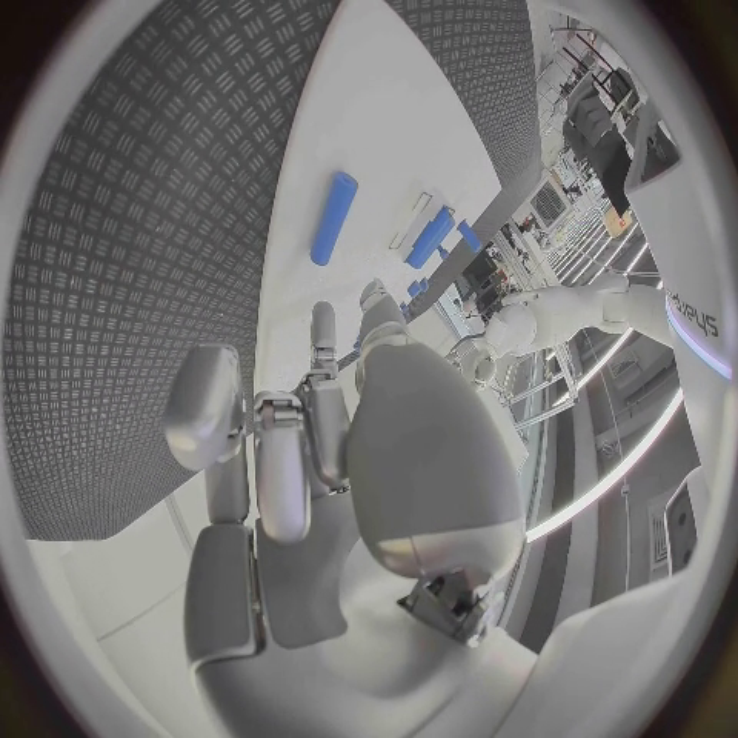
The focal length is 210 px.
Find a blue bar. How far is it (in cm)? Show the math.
Location: (332, 216)
Opposite edges: (317, 263), (347, 174)
Apparent span = √((347 - 317)² + (263 - 174)²) = 94 px
Physical span ≈ 5.0 cm
Distance from the camera = focal length · physical span / apparent span = 210 · 5.0 / 94 = 11.2 cm
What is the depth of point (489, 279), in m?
1.494
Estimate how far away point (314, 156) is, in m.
0.082
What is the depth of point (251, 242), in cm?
10.4
